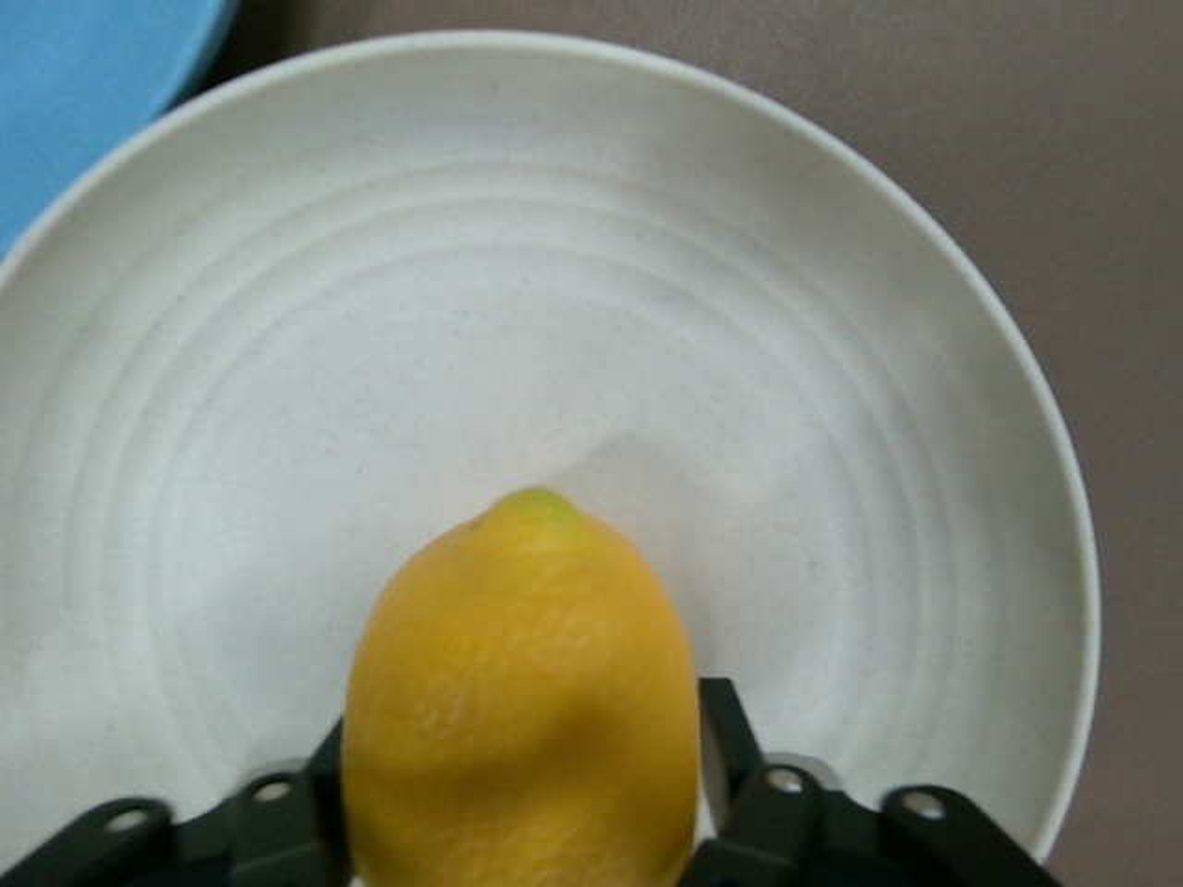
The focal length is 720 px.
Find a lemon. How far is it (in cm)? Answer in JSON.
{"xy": [520, 747], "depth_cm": 10.1}
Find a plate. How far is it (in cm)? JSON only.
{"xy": [457, 268], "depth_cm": 14.8}
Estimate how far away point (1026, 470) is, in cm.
13.1
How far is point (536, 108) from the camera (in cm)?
12.6
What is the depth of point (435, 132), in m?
0.130
